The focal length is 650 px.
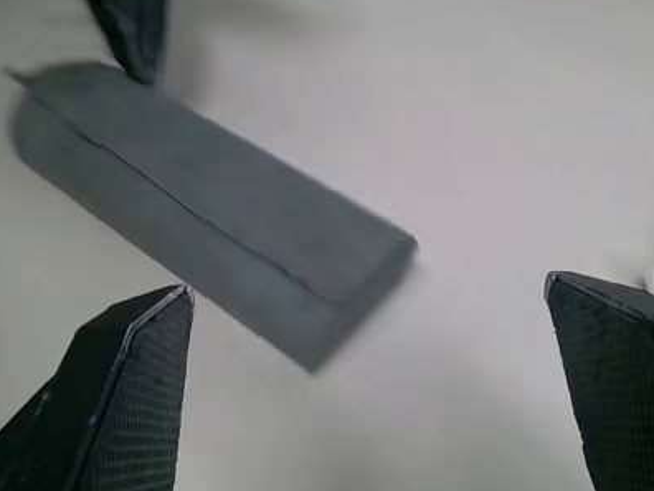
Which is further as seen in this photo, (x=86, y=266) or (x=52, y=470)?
(x=86, y=266)

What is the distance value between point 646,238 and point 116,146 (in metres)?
0.230

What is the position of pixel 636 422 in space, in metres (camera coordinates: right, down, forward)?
(0.035, 0.020, 0.075)

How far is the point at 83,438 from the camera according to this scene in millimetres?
60

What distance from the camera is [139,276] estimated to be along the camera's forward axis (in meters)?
0.237

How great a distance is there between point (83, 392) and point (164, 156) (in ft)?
0.609

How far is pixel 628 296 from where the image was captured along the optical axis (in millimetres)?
83

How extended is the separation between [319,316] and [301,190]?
0.056m

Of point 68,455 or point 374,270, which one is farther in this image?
point 374,270

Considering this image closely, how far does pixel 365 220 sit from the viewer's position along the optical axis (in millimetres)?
233

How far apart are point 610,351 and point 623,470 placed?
14 millimetres

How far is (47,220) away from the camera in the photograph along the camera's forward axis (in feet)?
0.818

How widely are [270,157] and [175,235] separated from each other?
1.98 inches

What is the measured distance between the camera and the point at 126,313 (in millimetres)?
81

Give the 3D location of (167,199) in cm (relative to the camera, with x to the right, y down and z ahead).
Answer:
(-5.6, -1.6, 23.1)

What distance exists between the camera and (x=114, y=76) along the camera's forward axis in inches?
10.77

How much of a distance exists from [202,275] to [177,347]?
13.7 cm

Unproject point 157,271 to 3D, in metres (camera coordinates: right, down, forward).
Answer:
(-0.062, 0.010, 0.240)

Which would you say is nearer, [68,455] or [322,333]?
[68,455]

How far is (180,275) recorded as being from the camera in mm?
237

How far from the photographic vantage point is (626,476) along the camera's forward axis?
0.253ft
